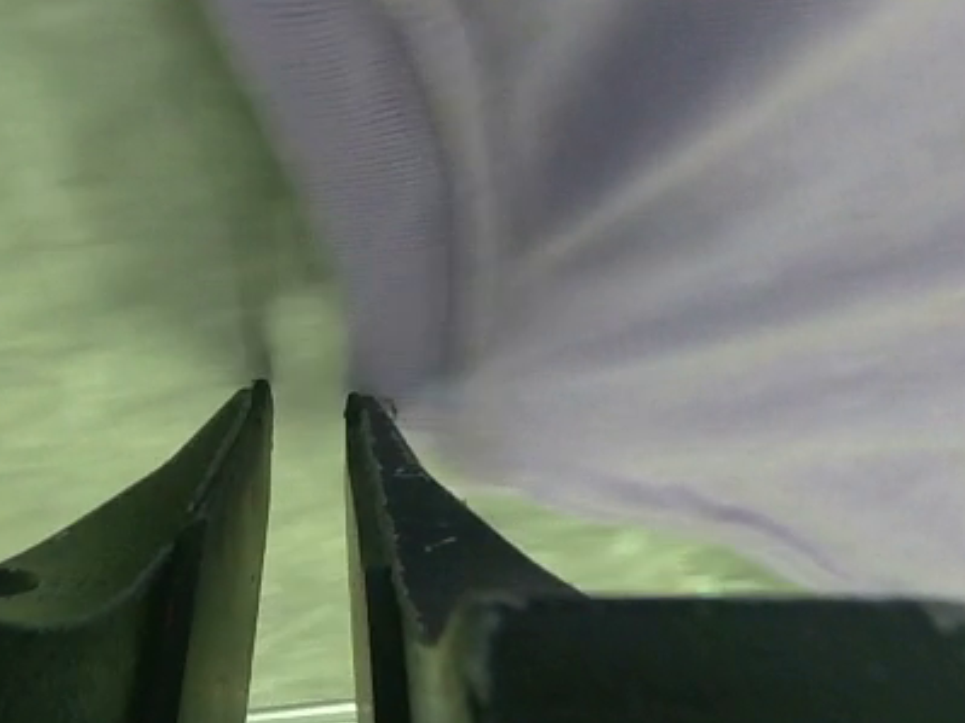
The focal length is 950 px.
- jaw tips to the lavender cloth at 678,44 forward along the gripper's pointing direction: 7 mm
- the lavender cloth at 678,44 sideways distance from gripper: Right by 42 mm
